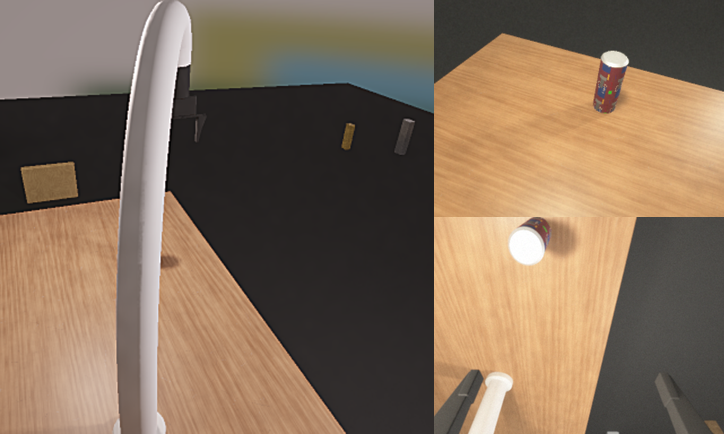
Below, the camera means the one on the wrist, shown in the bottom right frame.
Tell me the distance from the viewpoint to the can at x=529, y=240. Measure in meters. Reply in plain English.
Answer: The depth of the can at x=529, y=240 is 0.265 meters.
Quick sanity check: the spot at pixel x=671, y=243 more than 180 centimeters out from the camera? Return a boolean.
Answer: false
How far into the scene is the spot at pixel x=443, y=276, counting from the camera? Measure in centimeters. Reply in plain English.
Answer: In camera coordinates, the spot at pixel x=443, y=276 has a depth of 42.0 centimeters.
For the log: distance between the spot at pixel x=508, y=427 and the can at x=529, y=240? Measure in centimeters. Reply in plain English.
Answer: Taking depth into account, the spot at pixel x=508, y=427 and the can at x=529, y=240 are 86.1 centimeters apart.
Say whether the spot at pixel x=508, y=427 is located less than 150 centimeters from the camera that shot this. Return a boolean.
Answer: true
